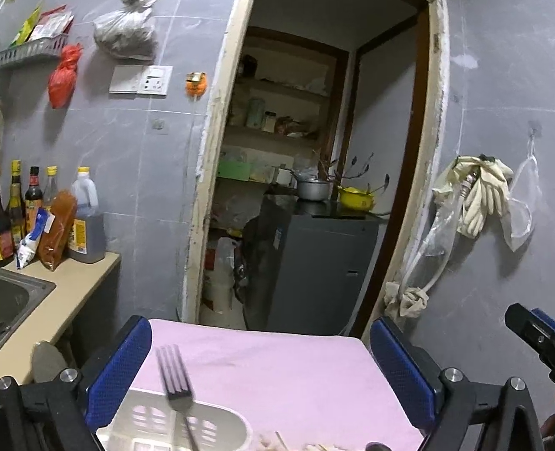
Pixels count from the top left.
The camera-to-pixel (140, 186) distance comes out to 66 cm.
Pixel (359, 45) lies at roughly 165 cm from the camera.
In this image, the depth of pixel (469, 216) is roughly 65 cm.
